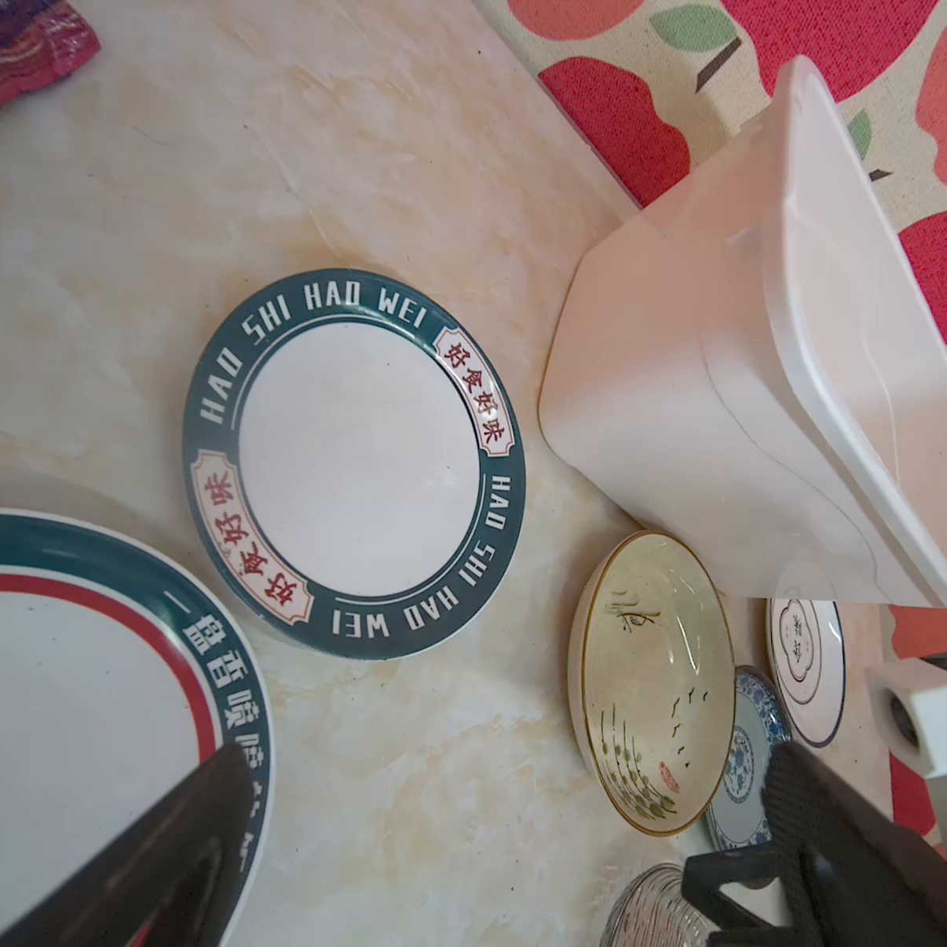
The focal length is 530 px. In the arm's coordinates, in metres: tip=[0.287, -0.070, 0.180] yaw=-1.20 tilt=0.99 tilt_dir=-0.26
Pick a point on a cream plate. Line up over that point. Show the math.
Cream plate: at (655, 681)
Where the gripper would land: (252, 689)
Error right in the image ≈ 0.277 m
Error up in the image ≈ -0.018 m
Image right, in the arm's axes = (cos(yaw), sin(yaw)) = (cos(-1.20), sin(-1.20)) = (0.362, -0.932)
Image up, in the arm's axes = (-sin(yaw), cos(yaw)) = (0.932, 0.362)
Move = error right × image right + error up × image up = 0.277 × (0.362, -0.932) + (-0.018) × (0.932, 0.362) = (0.083, -0.265) m
Target = tip + move = (0.287, -0.070) + (0.083, -0.265) = (0.370, -0.335) m
Distance to move = √(0.083² + (-0.265)²) = 0.278 m
Lined up to begin with (within 0.02 m)? 0.278 ≥ 0.02, so no
